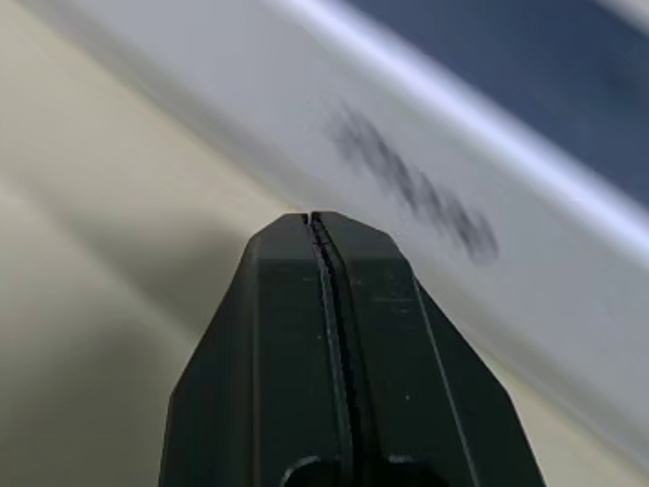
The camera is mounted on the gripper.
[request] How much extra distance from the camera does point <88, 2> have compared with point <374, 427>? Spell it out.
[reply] Six centimetres
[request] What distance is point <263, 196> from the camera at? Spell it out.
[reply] Twelve centimetres
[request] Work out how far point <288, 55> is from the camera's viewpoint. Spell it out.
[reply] Eleven centimetres
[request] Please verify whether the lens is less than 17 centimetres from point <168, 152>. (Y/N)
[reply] Y
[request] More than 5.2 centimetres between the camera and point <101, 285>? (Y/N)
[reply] Y
